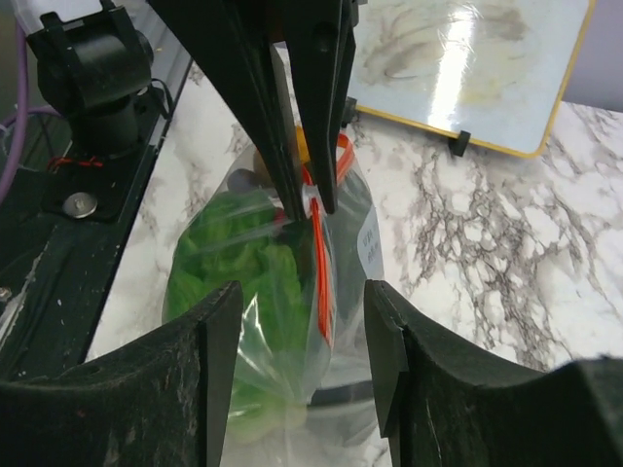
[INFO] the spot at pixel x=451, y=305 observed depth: 0.416 metres
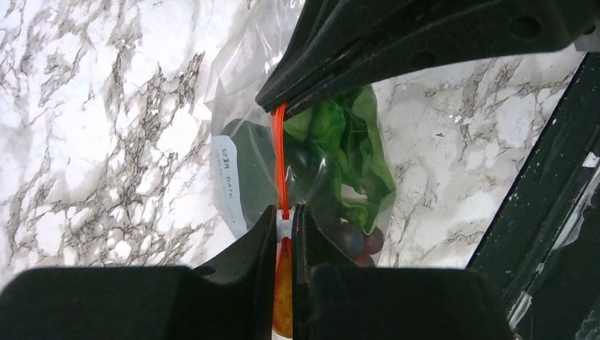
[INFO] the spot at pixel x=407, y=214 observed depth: 0.338 metres
